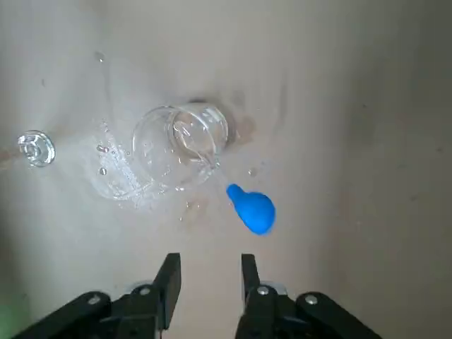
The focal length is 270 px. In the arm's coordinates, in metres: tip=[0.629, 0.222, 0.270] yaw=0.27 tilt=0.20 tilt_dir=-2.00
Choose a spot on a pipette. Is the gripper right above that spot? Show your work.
Pipette: at (251, 210)
Spot straight below the gripper: (234, 194)
Error right in the picture ~ 0.020 m
Error up in the picture ~ 0.008 m (as if seen from straight overhead; perspective puts the point's pixel below the landing spot)
Picture right, in the arm's axes = (cos(yaw), sin(yaw)) = (cos(0.27), sin(0.27)) = (0.964, 0.267)
Picture up, in the arm's axes = (-sin(yaw), cos(yaw)) = (-0.267, 0.964)
Move = error right * picture right + error up * picture up = 0.020 * (0.964, 0.267) + 0.008 * (-0.267, 0.964) = (0.017, 0.013) m
New position = tip + move = (0.629, 0.222) + (0.017, 0.013) = (0.646, 0.235) m
Length of the move = sqrt(0.017**2 + 0.013**2) = 0.021 m
Lined up (within 0.02 m)? 0.021 >= 0.02, so no
